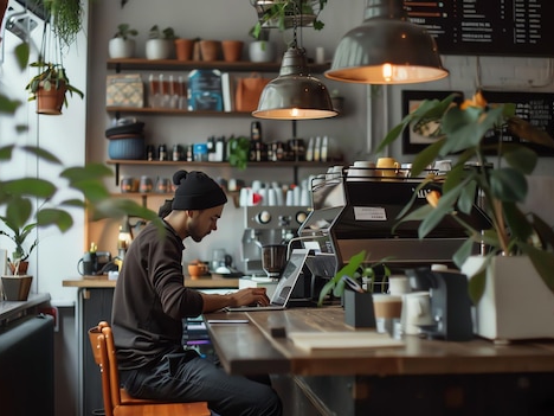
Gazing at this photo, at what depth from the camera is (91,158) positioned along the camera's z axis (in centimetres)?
615

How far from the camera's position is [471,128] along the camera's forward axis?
189 cm

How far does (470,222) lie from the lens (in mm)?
3413

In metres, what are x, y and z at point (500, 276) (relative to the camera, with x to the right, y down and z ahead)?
(0.52, 0.16, 1.90)

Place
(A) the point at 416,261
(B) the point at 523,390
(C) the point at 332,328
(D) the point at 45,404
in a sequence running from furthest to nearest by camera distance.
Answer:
(D) the point at 45,404
(A) the point at 416,261
(C) the point at 332,328
(B) the point at 523,390

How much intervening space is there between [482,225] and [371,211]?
0.47 m

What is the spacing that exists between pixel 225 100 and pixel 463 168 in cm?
423

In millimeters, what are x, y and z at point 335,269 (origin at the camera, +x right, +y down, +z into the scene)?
(219, 230, 3060)

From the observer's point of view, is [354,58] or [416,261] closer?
[354,58]

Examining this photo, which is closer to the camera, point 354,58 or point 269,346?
point 269,346

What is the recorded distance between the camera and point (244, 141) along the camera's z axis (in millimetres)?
6043

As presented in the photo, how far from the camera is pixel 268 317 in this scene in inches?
110

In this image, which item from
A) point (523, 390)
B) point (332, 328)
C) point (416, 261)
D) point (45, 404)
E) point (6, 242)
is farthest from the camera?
point (6, 242)

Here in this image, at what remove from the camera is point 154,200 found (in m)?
6.28

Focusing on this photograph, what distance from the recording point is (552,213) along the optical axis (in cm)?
612

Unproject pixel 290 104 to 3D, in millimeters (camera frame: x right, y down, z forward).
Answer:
(57, -428, 3410)

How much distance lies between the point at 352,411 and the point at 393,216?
156 cm

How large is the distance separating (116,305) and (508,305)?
75.3 inches

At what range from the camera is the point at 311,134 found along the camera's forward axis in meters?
6.39

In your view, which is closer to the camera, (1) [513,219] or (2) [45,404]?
(1) [513,219]

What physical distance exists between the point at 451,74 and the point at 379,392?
4.53 metres

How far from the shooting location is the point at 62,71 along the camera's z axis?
481cm

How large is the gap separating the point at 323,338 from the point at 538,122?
458 centimetres
